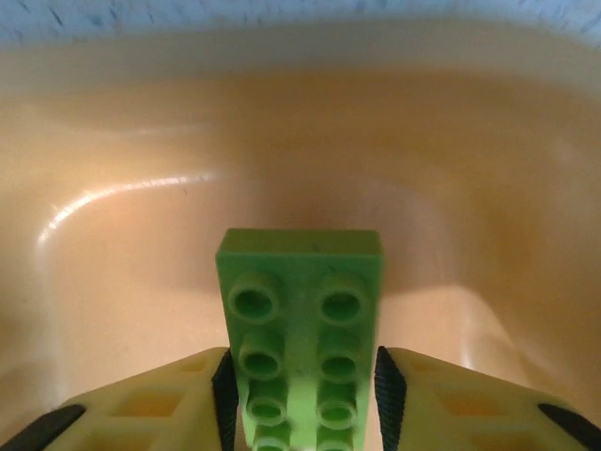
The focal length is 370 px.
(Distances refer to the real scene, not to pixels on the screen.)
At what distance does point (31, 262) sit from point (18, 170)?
0.089 ft

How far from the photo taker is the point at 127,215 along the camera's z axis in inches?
4.38

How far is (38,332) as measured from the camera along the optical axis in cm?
11.2

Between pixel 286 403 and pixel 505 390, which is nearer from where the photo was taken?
pixel 505 390

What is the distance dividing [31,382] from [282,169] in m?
0.10

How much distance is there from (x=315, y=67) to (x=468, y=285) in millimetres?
76

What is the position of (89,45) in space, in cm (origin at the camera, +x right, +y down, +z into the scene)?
(-6.0, -5.2, 10.3)

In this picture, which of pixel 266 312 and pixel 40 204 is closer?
pixel 266 312

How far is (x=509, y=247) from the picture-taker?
109 mm

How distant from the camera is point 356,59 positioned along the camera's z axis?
101mm

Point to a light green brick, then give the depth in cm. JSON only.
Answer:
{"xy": [300, 282], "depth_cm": 7.2}

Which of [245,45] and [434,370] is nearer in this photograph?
[434,370]

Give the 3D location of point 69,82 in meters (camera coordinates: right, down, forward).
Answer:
(-0.067, -0.042, 0.105)

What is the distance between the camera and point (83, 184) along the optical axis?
10.8 centimetres

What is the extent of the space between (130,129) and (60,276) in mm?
51

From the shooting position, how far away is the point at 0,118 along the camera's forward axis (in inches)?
3.85

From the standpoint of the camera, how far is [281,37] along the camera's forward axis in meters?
0.10

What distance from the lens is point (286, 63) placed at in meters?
0.10
